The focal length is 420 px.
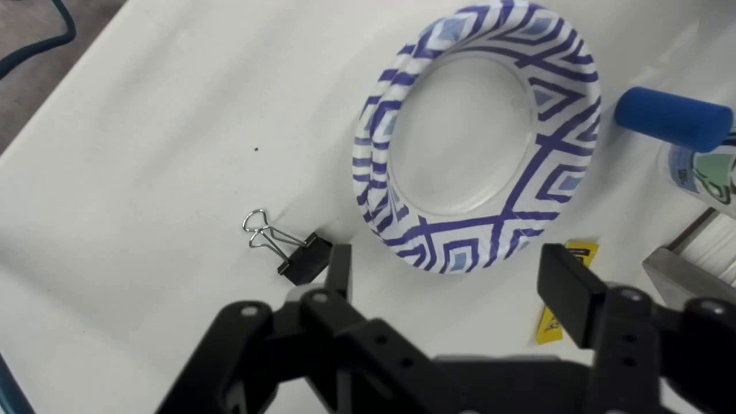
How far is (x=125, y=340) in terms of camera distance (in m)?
0.251

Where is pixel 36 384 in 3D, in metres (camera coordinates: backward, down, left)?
(-0.244, 0.102, 0.193)

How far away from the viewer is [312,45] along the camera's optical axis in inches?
8.36

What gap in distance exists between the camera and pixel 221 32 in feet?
0.644

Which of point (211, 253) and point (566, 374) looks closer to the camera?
point (566, 374)

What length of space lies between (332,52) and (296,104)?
0.107ft

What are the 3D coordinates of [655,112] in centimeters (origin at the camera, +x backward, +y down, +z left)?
(-27.4, -6.3, -18.5)

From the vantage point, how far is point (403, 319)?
12.85 inches

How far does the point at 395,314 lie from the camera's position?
1.050 ft

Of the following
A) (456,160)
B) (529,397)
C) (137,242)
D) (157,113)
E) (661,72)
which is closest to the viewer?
(529,397)

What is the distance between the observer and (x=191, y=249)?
0.240m

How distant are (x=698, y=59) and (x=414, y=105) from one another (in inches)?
8.96

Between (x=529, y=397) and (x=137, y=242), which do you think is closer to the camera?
(x=529, y=397)

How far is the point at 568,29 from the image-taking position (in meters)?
0.214

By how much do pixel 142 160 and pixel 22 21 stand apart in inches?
35.86

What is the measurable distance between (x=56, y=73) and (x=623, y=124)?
3.452 ft

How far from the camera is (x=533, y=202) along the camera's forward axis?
284mm

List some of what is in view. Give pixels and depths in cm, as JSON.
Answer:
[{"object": "yellow packet", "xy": [550, 330], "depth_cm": 39.9}, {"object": "patterned plate", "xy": [466, 134], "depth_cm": 26.6}, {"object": "blue tube", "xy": [670, 118], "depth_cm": 26.4}, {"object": "binder clip", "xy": [306, 259], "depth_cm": 25.7}]
